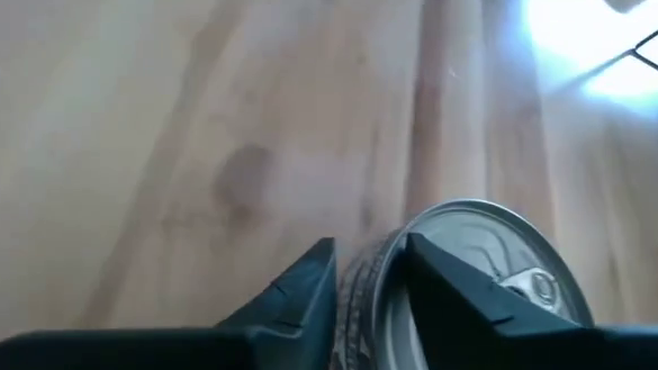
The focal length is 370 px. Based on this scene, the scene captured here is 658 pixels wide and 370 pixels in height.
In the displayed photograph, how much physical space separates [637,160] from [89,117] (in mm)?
284

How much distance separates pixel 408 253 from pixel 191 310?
64mm

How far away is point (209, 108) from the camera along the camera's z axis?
13.0 centimetres

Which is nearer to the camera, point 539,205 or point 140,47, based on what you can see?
point 140,47

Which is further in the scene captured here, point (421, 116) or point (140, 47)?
point (421, 116)

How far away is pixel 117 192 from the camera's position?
0.110 meters

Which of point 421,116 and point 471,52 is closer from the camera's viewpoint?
point 421,116

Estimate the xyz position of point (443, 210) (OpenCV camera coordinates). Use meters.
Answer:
(0.036, 0.008, 0.114)

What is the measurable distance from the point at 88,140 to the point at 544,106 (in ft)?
0.713

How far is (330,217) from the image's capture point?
13.1 centimetres

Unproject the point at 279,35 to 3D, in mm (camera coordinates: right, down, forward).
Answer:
(-20, -62, 153)

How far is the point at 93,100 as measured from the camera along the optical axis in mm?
117

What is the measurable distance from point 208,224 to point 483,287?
0.082m

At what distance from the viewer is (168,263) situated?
10.8 cm

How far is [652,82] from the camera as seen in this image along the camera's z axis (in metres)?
0.263

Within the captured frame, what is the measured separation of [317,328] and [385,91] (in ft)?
0.392

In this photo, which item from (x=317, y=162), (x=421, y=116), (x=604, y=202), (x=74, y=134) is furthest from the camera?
(x=604, y=202)

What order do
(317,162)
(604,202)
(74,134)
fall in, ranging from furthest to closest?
1. (604,202)
2. (317,162)
3. (74,134)

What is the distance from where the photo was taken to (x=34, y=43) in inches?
4.59

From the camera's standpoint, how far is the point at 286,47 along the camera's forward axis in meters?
0.152

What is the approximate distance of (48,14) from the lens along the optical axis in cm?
12.2

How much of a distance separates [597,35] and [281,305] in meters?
0.308

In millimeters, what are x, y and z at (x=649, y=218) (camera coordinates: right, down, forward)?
(184, 19, 202)
